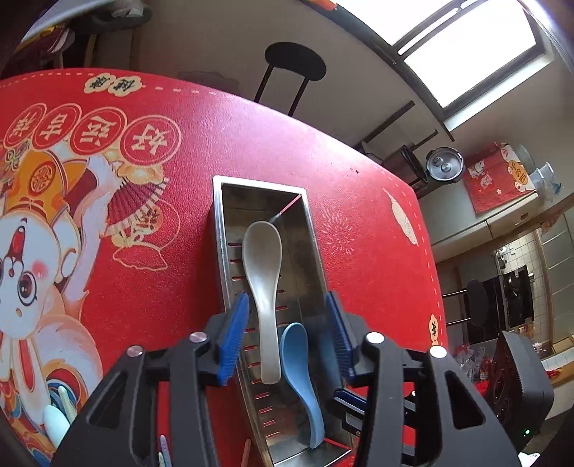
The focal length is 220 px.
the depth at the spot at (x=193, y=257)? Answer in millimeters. 180 mm
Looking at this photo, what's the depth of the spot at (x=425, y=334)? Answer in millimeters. 334 mm
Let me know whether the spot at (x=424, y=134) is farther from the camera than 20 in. Yes
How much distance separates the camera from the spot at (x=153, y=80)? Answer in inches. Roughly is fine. 9 in
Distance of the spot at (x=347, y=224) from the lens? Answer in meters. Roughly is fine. 0.31 m
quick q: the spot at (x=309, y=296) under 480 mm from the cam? Yes
